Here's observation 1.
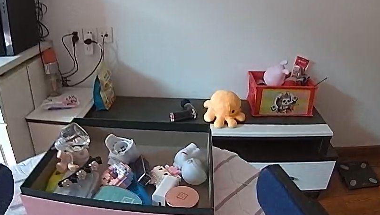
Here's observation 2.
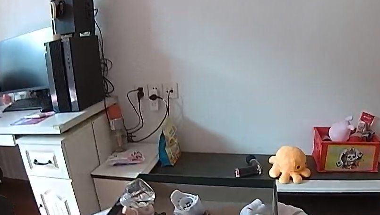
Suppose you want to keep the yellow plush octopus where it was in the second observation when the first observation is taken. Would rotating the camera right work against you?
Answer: yes
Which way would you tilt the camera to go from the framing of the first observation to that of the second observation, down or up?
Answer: up
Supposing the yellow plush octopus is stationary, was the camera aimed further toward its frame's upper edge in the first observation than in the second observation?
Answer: no
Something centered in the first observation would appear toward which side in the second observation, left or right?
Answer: right
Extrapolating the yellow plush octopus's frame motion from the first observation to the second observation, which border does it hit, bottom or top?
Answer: bottom
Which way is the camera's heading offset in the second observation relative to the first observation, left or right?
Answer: left
